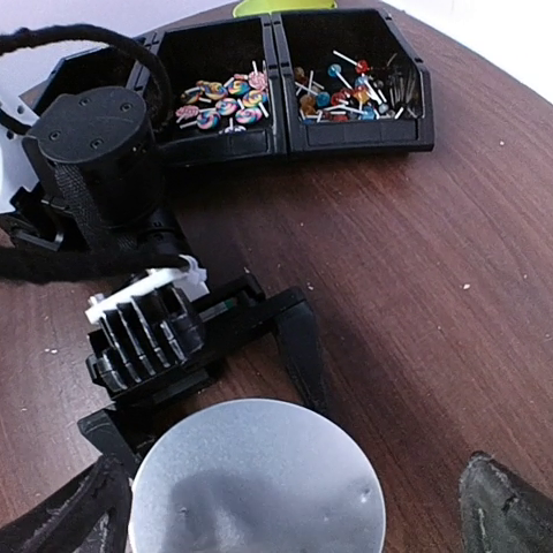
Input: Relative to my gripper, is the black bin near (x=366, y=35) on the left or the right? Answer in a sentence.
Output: Horizontally, the black bin near (x=366, y=35) is offset from the gripper to the right.
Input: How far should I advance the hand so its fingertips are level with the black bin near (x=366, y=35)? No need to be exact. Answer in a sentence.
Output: The fingertips would come level with the black bin near (x=366, y=35) after a forward move of 37 cm.
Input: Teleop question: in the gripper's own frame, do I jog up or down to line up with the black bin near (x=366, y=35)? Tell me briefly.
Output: Go up.
